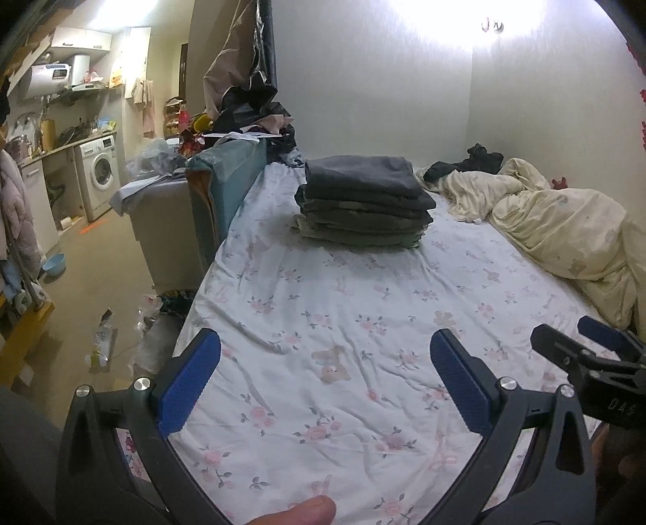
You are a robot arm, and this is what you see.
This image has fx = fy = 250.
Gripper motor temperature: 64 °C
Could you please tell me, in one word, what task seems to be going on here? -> Folding
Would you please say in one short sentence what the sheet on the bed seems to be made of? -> The sheet seems to be made of fabric.
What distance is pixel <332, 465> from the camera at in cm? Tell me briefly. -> From the viewpoint of this photo, pixel <332, 465> is 20.6 centimeters away.
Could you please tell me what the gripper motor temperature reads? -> It reads 64 °C.
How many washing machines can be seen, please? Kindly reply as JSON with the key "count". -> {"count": 1}
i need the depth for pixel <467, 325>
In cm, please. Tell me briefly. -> In camera coordinates, pixel <467, 325> has a depth of 41.0 centimeters.
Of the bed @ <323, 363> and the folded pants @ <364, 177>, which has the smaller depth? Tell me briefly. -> Of the bed @ <323, 363> and the folded pants @ <364, 177>, the camera is closer to the bed.
